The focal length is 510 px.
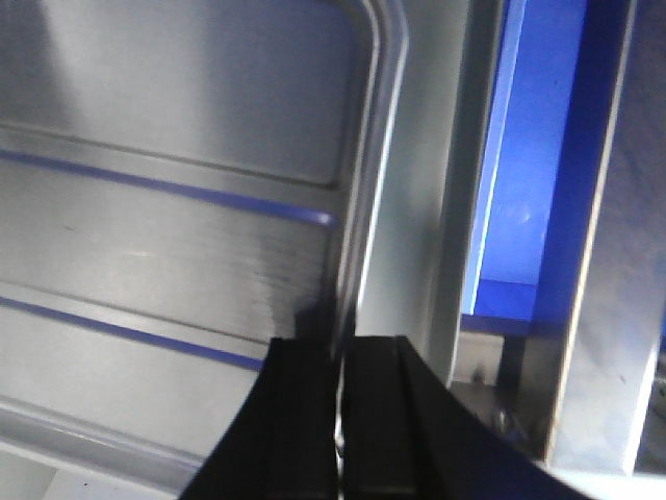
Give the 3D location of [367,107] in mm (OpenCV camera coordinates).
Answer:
(8, -29, 119)

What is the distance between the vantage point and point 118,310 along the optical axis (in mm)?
142

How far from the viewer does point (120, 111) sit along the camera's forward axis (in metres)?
0.13

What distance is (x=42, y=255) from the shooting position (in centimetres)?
14.4

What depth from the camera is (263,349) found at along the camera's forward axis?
137 millimetres

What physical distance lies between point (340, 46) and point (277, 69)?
0.02 meters

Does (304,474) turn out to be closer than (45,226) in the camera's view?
Yes

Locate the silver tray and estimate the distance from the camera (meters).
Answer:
[168,207], 0.134 meters

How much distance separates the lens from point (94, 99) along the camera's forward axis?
0.13 meters

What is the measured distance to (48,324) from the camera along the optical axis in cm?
14.9

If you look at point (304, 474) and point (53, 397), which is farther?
point (53, 397)

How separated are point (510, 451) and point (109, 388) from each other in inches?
4.68

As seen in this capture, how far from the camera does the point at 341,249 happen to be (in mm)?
125

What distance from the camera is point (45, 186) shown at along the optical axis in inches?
5.48

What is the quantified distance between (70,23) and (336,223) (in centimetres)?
8.4

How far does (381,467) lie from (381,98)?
77 mm

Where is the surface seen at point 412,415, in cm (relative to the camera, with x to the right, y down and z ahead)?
(1.3, 3.0, 8.5)

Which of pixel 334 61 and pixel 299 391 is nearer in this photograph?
pixel 299 391
